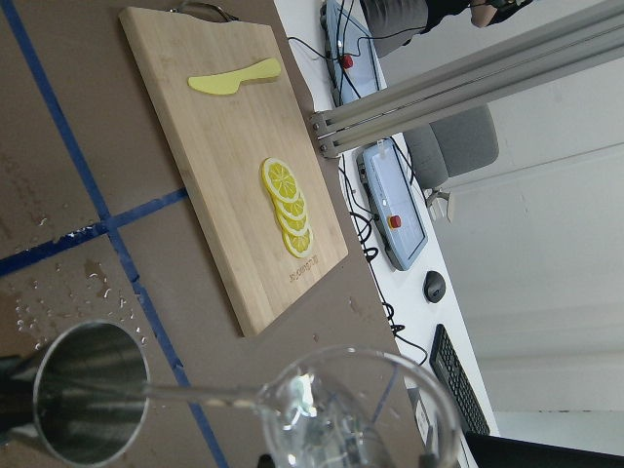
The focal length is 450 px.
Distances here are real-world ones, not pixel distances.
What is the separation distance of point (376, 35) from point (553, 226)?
1614 millimetres

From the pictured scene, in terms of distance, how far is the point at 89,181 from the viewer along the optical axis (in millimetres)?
355

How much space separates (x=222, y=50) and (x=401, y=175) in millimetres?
740

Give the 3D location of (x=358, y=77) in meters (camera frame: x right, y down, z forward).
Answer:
(0.105, -0.361, 1.049)

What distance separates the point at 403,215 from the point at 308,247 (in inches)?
23.62

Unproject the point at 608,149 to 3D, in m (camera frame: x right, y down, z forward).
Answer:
(1.416, -0.397, 2.153)

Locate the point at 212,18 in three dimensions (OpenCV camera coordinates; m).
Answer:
(-0.116, -0.245, 0.515)

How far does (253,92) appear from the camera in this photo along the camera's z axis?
1.754ft

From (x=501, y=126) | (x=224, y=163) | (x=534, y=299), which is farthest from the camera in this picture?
(x=534, y=299)

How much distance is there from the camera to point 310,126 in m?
0.646

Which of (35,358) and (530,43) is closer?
(35,358)

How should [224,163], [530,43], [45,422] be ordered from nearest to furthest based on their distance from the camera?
[45,422] < [224,163] < [530,43]

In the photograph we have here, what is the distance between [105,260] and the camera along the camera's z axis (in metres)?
0.353

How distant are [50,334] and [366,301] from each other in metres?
0.476

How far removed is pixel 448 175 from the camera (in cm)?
215.9

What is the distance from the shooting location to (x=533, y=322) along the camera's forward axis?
8.311 ft

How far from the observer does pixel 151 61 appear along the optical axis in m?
0.411

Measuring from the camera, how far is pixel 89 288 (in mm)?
338

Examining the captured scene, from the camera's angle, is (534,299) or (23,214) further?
(534,299)

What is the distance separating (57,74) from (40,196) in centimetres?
10.2

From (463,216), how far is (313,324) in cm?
219.4

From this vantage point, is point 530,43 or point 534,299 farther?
point 534,299

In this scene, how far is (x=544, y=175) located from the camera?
2.318 m
